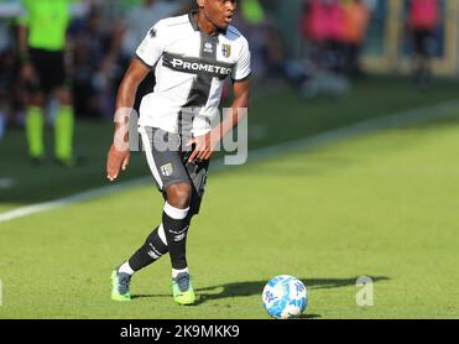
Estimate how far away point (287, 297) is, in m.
10.195
